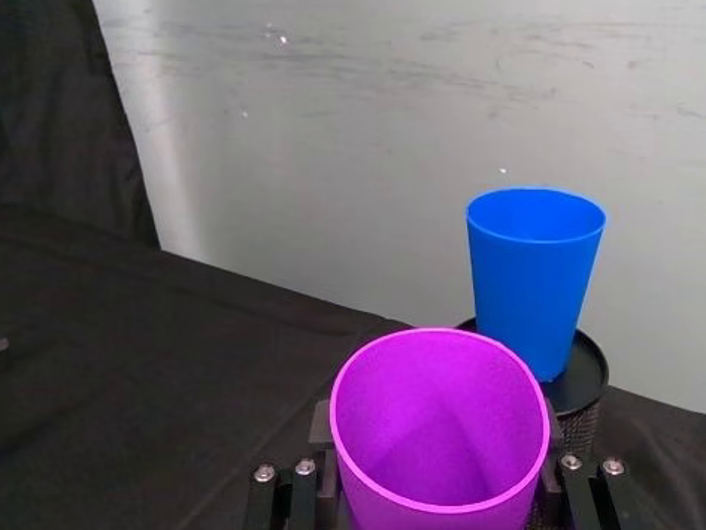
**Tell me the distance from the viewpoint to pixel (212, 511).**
About 350 millimeters.

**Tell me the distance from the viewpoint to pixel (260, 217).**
About 974 millimeters.

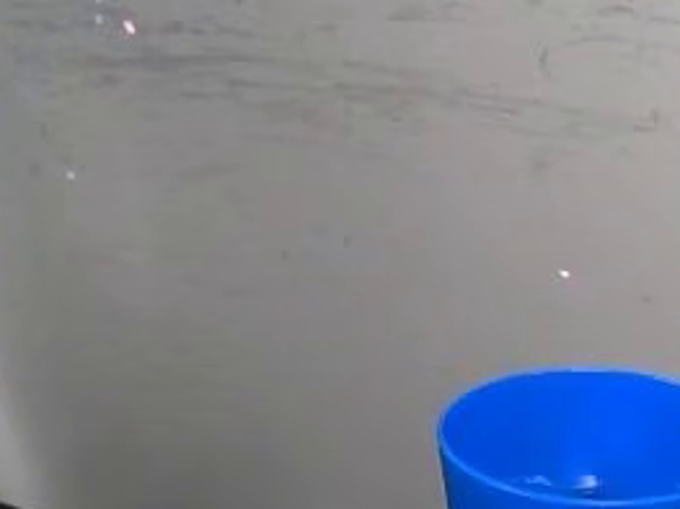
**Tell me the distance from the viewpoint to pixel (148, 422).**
About 900 millimeters.

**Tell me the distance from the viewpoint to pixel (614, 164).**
About 598 millimeters.

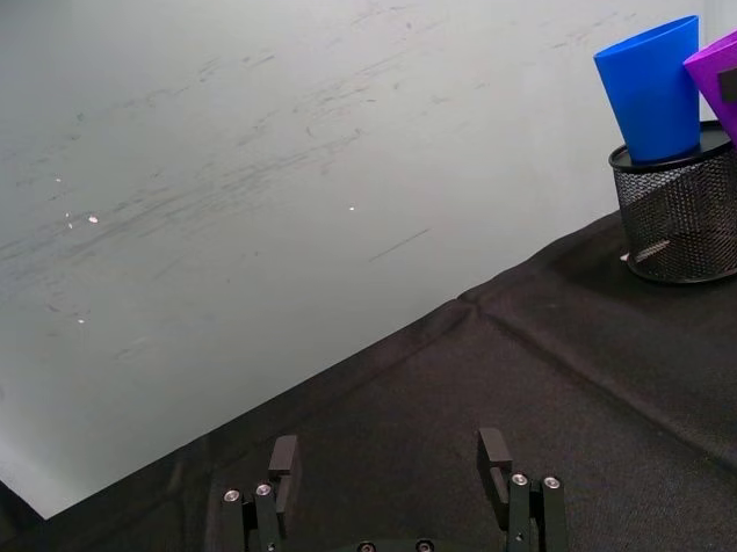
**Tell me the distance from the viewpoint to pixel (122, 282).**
About 621 millimeters.

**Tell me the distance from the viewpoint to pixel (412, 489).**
About 283 millimeters.

